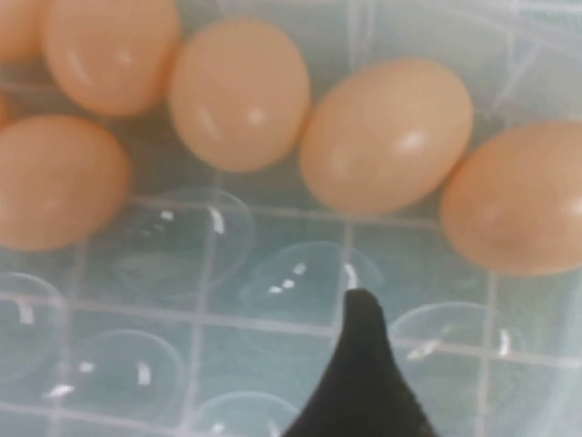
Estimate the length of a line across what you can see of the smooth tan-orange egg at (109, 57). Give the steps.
True size ≈ 4.1 cm
Edge pixels: (45, 57), (174, 57)
Apparent size = 174 − 45 = 129 px
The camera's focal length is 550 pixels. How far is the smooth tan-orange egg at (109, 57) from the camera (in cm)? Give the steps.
Distance from the camera = focal length × true size / apparent size = 550 × 4.1 / 129 = 17.5 cm
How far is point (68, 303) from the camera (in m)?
0.207
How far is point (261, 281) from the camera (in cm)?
19.6
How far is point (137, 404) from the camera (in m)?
0.199
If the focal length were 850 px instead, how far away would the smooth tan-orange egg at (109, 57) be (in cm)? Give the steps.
Distance from the camera = focal length × true size / apparent size = 850 × 4.1 / 129 = 27.0 cm
